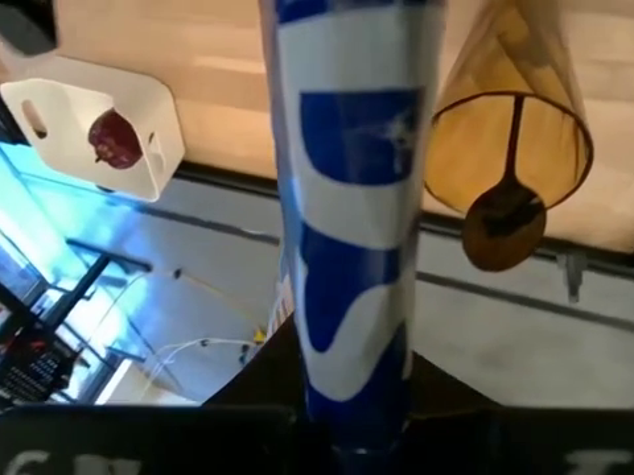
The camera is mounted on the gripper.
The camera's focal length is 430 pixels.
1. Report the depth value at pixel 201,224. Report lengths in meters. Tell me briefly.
Pixel 201,224 sits about 2.30 m away.
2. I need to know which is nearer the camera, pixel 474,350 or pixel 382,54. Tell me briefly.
Pixel 382,54 is the nearer one.
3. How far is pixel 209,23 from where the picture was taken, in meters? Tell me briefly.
About 0.42 m from the camera.
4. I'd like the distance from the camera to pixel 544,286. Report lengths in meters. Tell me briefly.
It's 1.85 m away.
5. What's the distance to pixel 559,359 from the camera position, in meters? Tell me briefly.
It's roughly 2.21 m from the lens.
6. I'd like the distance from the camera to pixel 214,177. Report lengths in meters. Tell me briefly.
Around 0.57 m.
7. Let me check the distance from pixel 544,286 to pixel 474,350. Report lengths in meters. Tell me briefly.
approx 0.69 m
